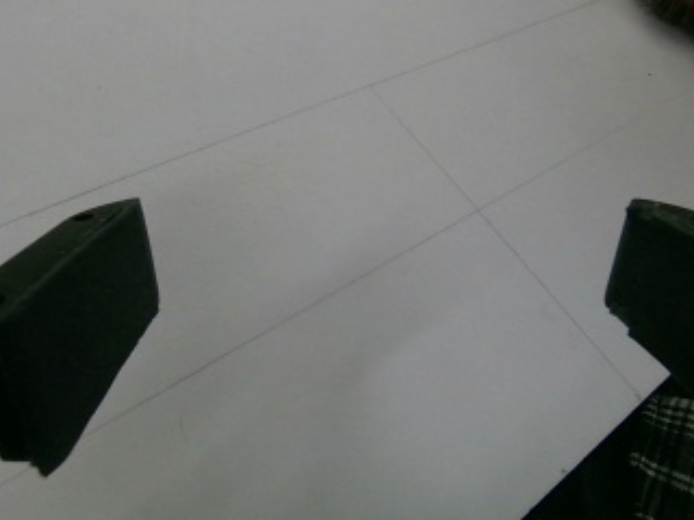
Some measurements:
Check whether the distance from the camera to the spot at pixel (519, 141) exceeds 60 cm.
no

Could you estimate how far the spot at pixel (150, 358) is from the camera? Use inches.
6.8

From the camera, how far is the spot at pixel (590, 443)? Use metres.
0.184

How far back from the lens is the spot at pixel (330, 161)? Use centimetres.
23.0

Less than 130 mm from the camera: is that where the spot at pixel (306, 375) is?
no

